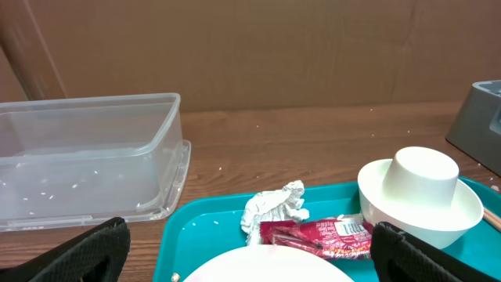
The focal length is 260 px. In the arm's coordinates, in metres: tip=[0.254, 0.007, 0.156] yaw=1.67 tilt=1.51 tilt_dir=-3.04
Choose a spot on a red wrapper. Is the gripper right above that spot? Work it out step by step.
Red wrapper: at (334, 238)
Spot straight below the gripper: below the picture
Offset right in the picture ≈ 0.086 m
Offset up in the picture ≈ 0.121 m
Picture right, in the arm's axes = (cos(yaw), sin(yaw)) = (cos(1.67), sin(1.67)) = (-0.099, 0.995)
Picture up, in the arm's axes = (-sin(yaw), cos(yaw)) = (-0.995, -0.099)
Move = offset right * picture right + offset up * picture up = 0.086 * (-0.099, 0.995) + 0.121 * (-0.995, -0.099) = (-0.129, 0.074) m
New position = tip + move = (0.254, 0.007) + (-0.129, 0.074) = (0.125, 0.081) m
Length of the move = sqrt((-0.129)^2 + 0.074^2) = 0.149 m
Lined up (within 0.02 m)? 0.149 >= 0.02, so no
